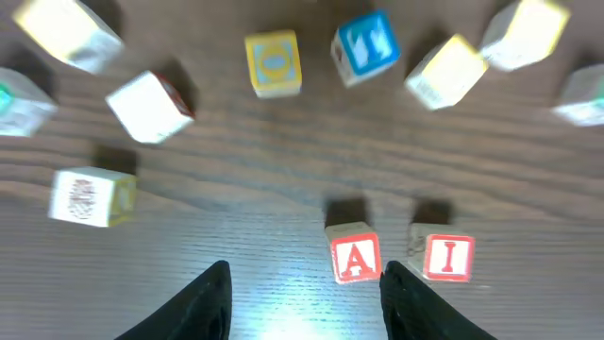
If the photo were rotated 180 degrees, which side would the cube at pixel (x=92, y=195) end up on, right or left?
Right

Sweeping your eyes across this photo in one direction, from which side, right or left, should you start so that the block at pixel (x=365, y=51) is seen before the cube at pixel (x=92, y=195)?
Right

